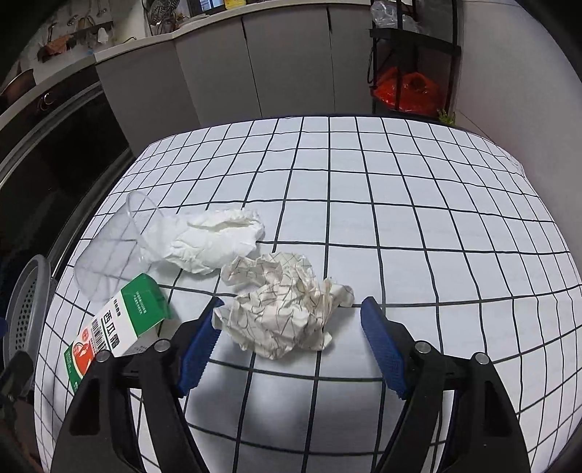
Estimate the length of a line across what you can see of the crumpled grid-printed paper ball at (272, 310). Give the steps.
True size ≈ 5.7 cm
Edges: (248, 350), (305, 257)
Size in the image = √((305 - 248)² + (350 - 257)²) = 109 px
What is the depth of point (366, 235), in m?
0.17
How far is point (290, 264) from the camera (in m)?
0.12
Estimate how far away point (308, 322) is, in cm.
9.3
